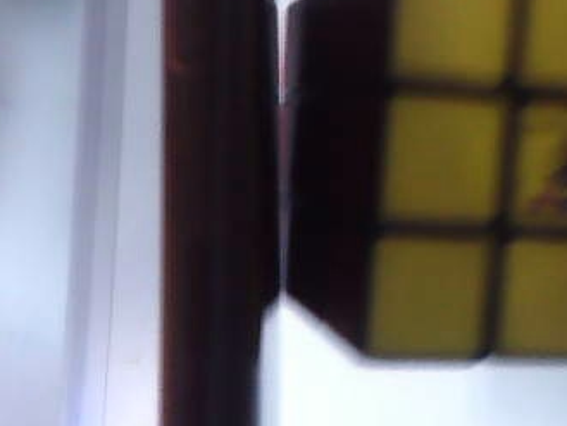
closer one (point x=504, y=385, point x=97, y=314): Point x=504, y=385.
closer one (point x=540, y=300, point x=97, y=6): Point x=540, y=300.
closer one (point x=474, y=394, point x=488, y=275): Point x=488, y=275.
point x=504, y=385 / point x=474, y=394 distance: 15 mm.
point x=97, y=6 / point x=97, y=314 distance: 259 mm.
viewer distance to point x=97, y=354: 653 mm.
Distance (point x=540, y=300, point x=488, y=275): 9 mm.
